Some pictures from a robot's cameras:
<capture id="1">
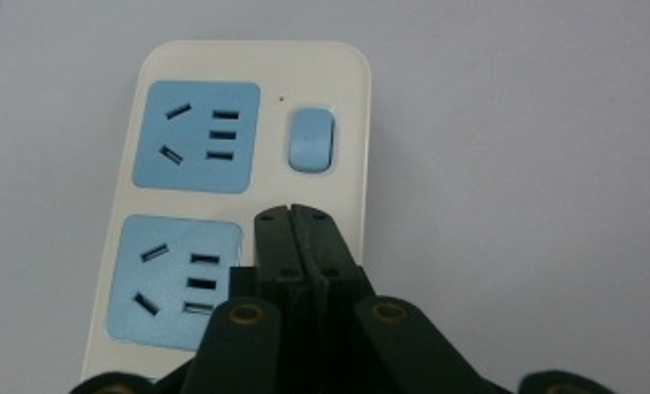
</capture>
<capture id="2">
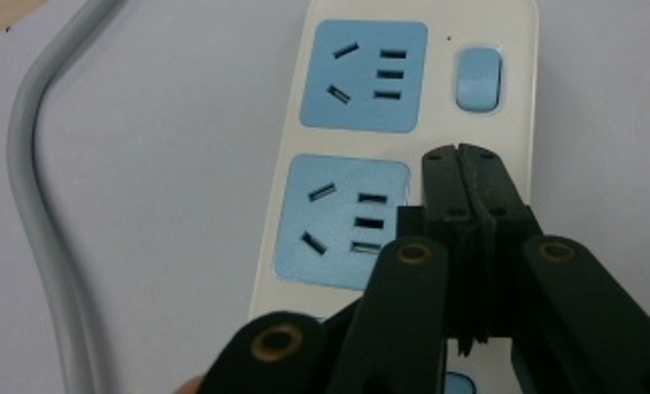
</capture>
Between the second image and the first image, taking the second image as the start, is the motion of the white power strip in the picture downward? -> Yes
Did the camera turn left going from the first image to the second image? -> Yes
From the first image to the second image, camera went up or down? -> Down
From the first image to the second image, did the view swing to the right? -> No
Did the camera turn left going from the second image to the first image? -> No
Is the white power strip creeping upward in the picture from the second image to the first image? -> No
